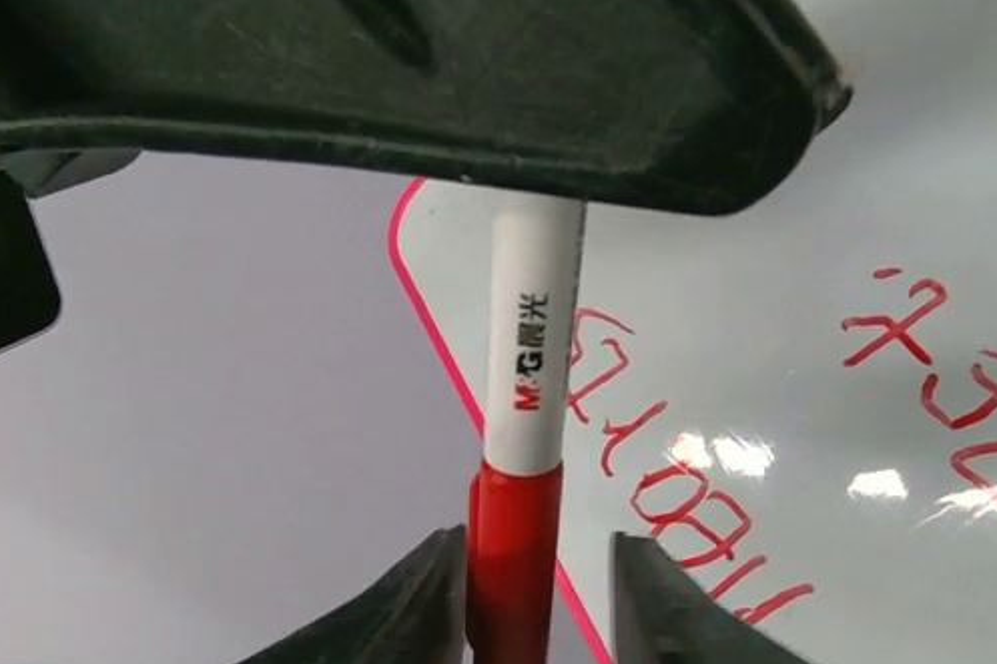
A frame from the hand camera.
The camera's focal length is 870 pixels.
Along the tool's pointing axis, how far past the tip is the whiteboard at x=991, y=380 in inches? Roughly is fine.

roughly 3 inches

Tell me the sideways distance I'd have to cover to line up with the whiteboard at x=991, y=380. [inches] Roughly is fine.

5 inches to the right

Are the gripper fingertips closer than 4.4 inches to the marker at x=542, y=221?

yes

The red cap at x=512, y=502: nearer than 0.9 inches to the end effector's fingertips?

no

